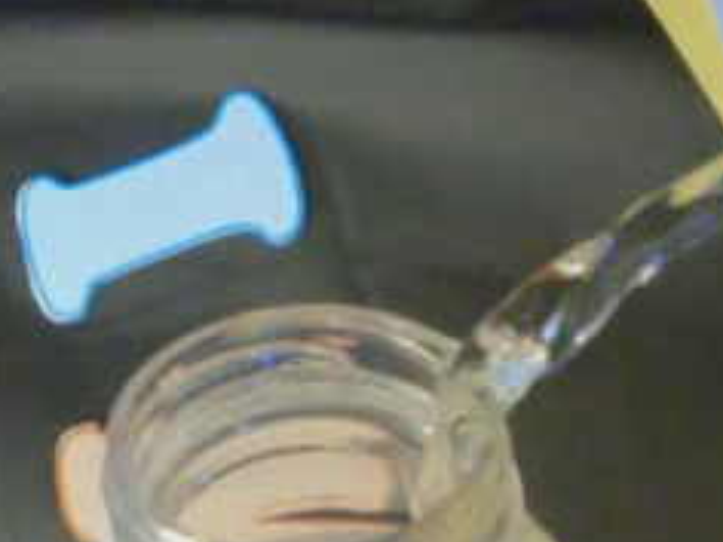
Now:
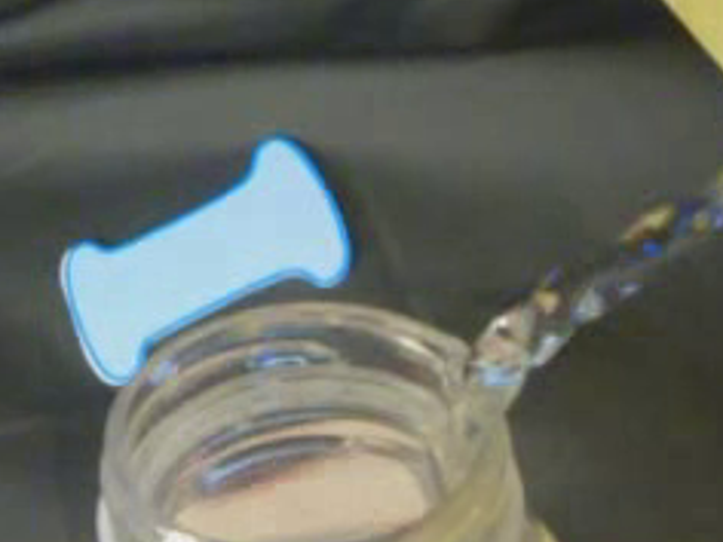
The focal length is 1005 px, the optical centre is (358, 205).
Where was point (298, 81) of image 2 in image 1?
[272, 37]
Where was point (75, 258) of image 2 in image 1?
[32, 192]
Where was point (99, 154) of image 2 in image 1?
[67, 90]
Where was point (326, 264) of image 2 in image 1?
[278, 223]
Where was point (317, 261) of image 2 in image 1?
[270, 219]
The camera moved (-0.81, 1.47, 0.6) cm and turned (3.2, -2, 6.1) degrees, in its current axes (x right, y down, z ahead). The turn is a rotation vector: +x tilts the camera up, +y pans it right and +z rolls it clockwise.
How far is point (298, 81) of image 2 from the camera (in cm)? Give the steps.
Match in image 1: (272, 37)
Lens distortion: too large to triangulate
Depth by eye ~ 95.3 cm
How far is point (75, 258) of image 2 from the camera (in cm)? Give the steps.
Match in image 1: (32, 192)
Lens distortion: too large to triangulate
Depth by eye ~ 95.0 cm
